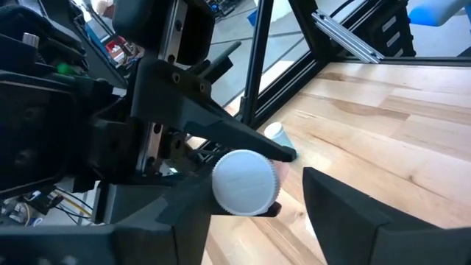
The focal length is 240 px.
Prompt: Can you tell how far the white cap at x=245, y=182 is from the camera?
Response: 8.9 centimeters.

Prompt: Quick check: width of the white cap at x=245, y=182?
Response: 2.6 centimeters.

